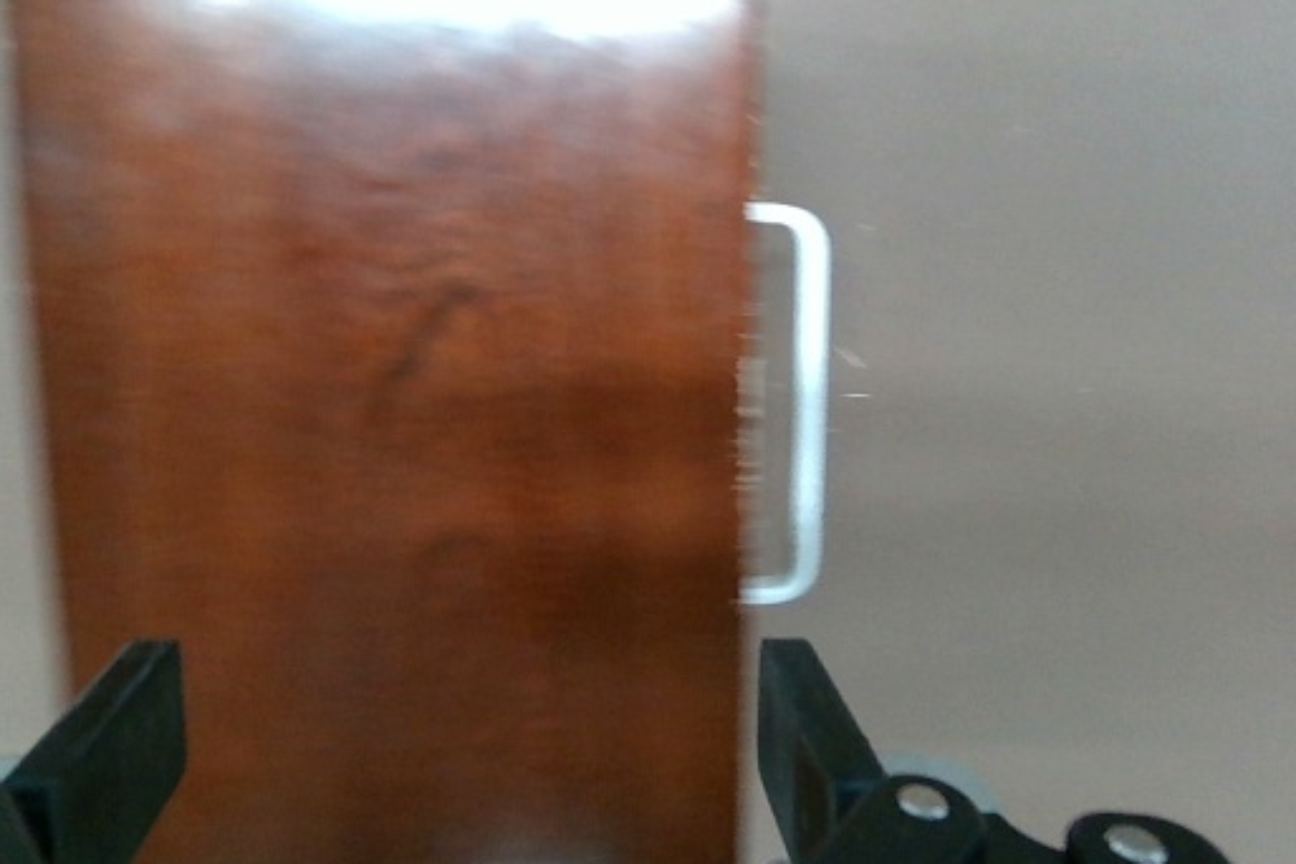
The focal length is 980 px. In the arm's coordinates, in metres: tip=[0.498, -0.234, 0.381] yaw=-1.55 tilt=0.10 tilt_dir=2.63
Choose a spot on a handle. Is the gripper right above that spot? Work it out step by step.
Handle: at (809, 238)
Going straight down, the gripper lands at: (530, 390)
Offset right in the picture ≈ 0.143 m
Offset up in the picture ≈ 0.027 m
Picture right, in the arm's axes = (cos(yaw), sin(yaw)) = (cos(-1.55), sin(-1.55)) = (0.021, -1.000)
Picture up, in the arm's axes = (-sin(yaw), cos(yaw)) = (1.000, 0.021)
Move = offset right × picture right + offset up × picture up = 0.143 × (0.021, -1.000) + 0.027 × (1.000, 0.021) = (0.030, -0.142) m
Target = tip + move = (0.498, -0.234) + (0.030, -0.142) = (0.528, -0.376) m
Length of the move = √(0.030² + (-0.142)²) = 0.145 m
Lined up (within 0.02 m)? 0.145 ≥ 0.02, so no
